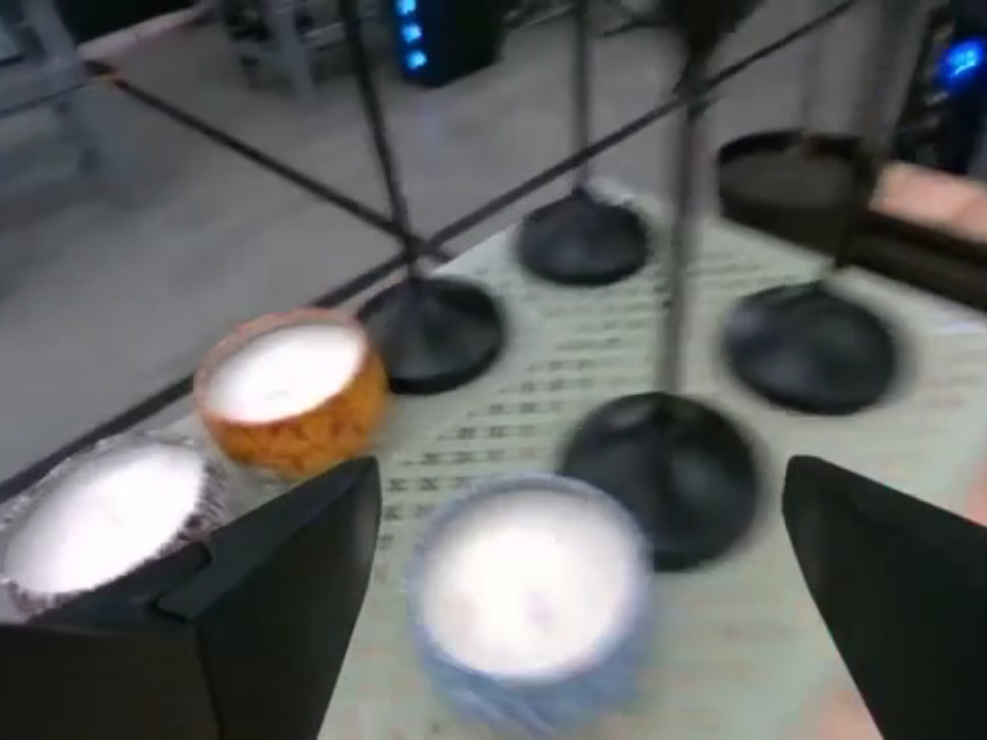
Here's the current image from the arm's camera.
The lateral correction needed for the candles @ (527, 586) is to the left.
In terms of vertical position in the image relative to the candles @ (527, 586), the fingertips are further up.
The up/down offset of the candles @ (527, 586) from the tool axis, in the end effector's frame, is 5.5 cm down.
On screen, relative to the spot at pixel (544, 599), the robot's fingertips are higher.
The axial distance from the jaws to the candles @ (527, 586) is 4.7 cm.
